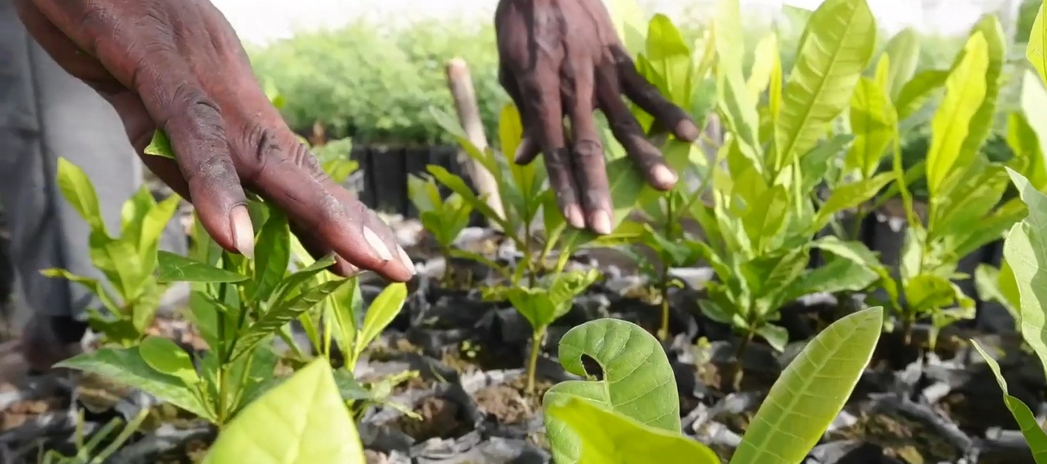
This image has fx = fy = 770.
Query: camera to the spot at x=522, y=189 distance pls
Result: about 74.9 cm
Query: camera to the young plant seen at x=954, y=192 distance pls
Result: about 65.0 cm
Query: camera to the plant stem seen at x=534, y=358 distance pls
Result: about 66.2 cm
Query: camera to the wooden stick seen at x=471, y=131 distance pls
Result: about 119.1 cm
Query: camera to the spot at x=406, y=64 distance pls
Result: about 150.1 cm
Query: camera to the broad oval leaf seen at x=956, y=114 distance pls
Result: about 61.0 cm
